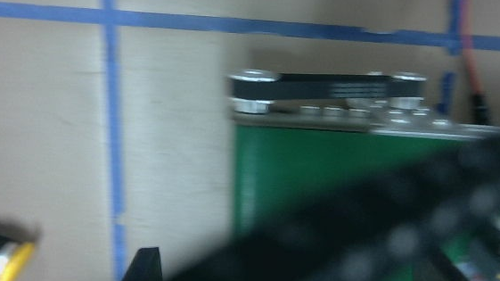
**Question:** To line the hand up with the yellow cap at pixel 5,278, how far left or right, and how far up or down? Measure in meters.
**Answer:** 0.199 left, 0.089 down

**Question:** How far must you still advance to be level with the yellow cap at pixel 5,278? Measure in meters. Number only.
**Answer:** 0.139

